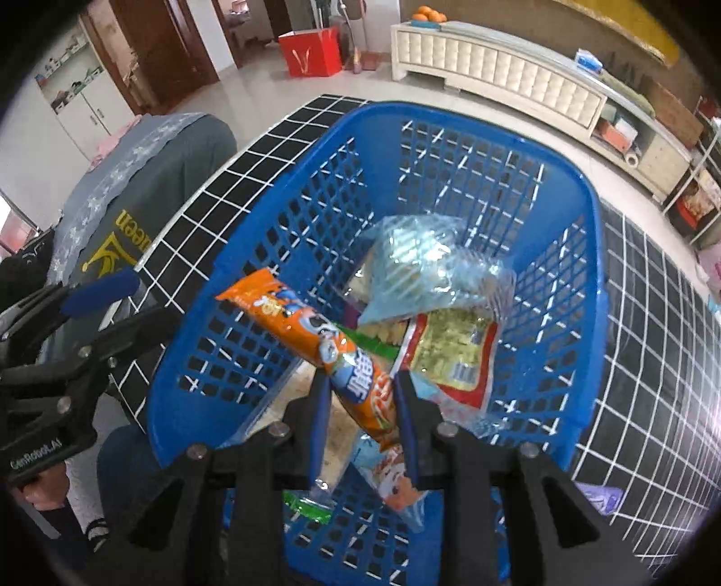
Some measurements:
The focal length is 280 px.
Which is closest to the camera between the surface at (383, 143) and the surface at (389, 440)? the surface at (389, 440)
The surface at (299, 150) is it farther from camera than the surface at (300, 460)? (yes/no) yes
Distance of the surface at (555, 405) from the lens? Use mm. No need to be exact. 186 millimeters
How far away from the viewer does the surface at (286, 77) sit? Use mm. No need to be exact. 1405 millimeters
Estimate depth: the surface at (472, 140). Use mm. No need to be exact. 151 millimeters
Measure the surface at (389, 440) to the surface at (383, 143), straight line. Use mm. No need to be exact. 191 millimeters
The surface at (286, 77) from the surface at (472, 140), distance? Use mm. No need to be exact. 2064 millimeters
